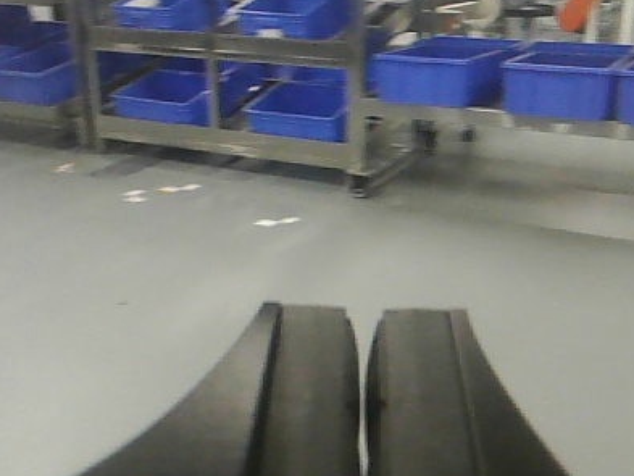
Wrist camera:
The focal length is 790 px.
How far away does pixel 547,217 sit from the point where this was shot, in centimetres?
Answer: 273.0cm
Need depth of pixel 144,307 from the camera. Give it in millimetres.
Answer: 2193mm
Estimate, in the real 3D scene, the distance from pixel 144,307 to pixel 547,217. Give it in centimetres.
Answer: 138.9cm
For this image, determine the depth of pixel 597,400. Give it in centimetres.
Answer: 173.7cm
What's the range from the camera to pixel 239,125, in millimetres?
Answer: 3219mm
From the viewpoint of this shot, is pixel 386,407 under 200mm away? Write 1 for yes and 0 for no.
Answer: 1
